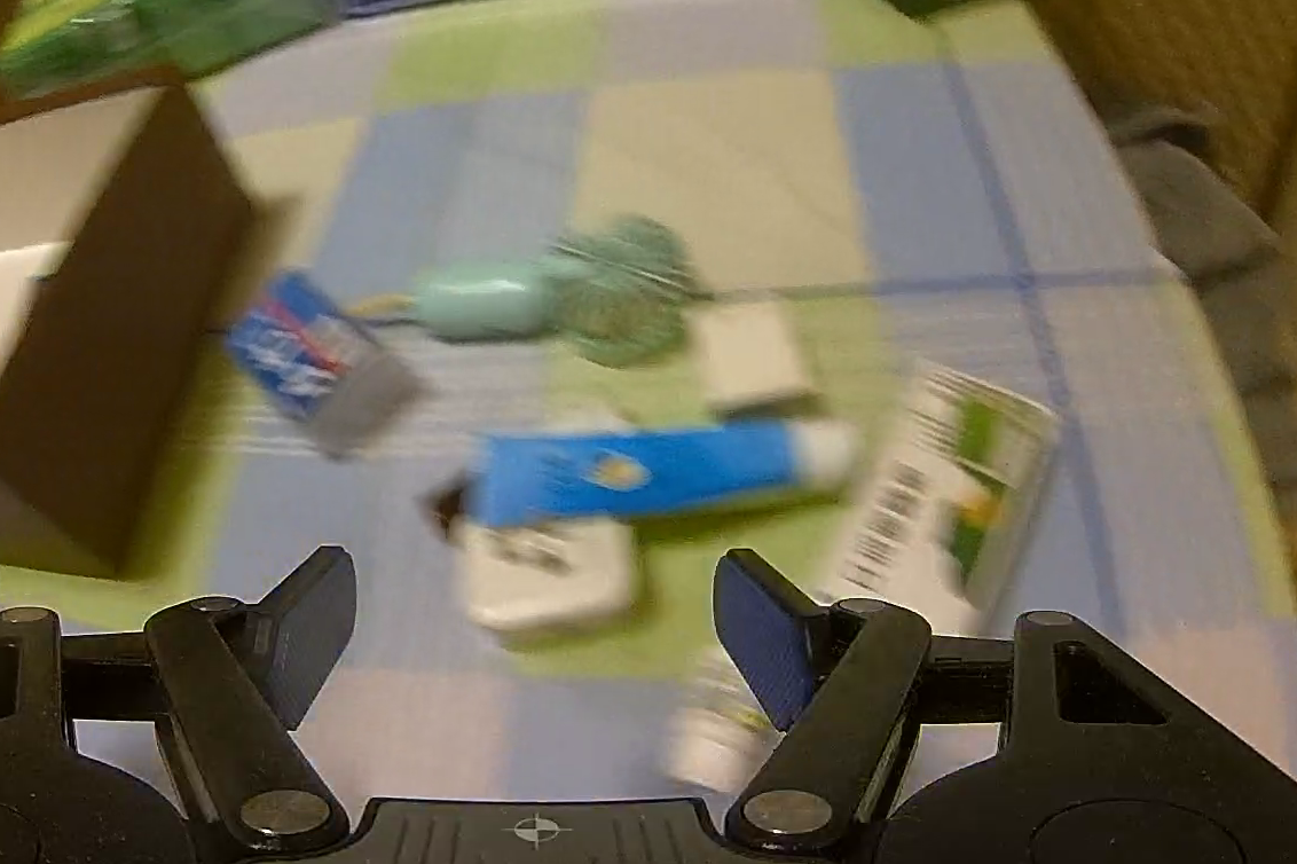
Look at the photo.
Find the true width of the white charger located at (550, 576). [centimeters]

4.0 centimeters

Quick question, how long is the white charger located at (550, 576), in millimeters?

65 millimeters

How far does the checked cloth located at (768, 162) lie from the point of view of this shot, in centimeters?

43.7 centimeters

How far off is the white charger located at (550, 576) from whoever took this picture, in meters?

0.295 meters

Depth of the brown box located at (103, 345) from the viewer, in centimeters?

36.0 centimeters

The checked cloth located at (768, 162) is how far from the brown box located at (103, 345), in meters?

0.345 meters

